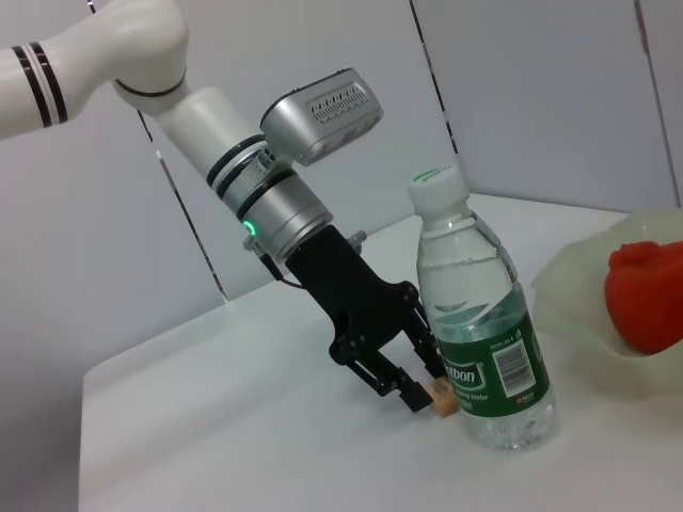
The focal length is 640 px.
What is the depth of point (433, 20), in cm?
88.6
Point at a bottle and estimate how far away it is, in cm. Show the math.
Pixel: (471, 290)
Opposite edges: (430, 170), (523, 449)
Size in pixels = √((523 − 430)² + (449 − 170)²) = 294 px
Physical size ≈ 18.3 cm
Depth = focal length × physical size / size in pixels = 640 × 18.3 / 294 = 39.8 cm
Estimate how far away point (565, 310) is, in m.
0.47
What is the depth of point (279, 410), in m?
0.56
